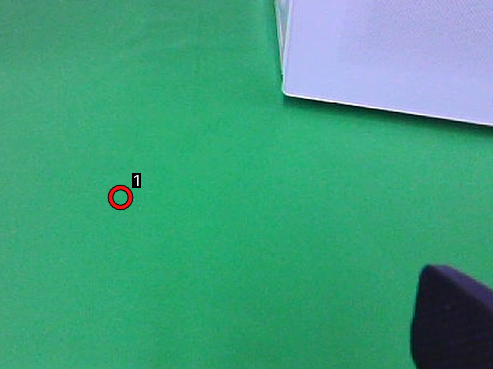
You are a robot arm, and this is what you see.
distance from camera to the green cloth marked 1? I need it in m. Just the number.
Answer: 0.475
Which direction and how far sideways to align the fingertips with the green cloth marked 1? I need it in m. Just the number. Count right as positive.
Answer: -0.050
